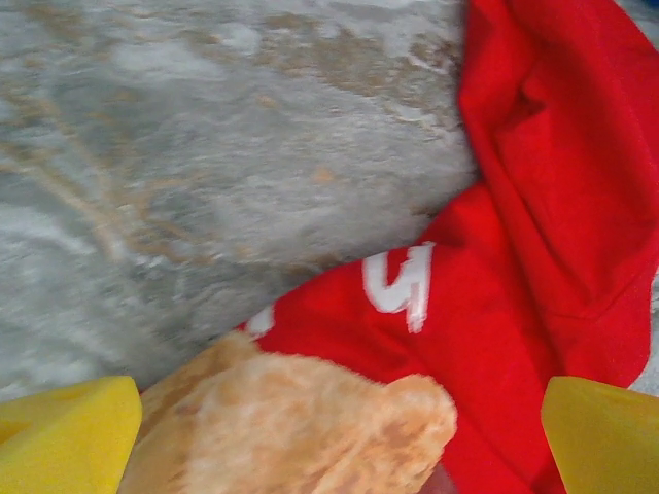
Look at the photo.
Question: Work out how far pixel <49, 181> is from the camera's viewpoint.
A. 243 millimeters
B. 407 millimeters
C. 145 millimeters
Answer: C. 145 millimeters

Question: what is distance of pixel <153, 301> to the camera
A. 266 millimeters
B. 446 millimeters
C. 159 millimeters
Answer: C. 159 millimeters

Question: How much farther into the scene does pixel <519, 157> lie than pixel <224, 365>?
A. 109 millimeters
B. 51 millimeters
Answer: B. 51 millimeters

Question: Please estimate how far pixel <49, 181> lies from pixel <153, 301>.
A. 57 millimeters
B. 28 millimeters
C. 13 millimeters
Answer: A. 57 millimeters

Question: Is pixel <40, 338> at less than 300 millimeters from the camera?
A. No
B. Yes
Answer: B. Yes

